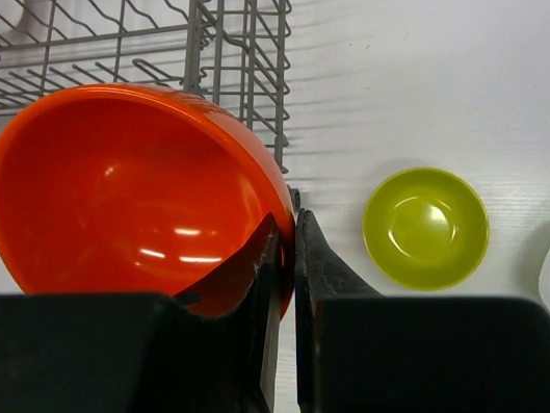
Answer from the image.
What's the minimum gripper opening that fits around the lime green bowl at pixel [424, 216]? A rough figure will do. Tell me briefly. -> I'd put it at 0.11 m.
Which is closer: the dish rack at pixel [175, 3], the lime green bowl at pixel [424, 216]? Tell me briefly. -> Looks like the lime green bowl.
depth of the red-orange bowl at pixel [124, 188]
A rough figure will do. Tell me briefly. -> It's about 0.18 m away.
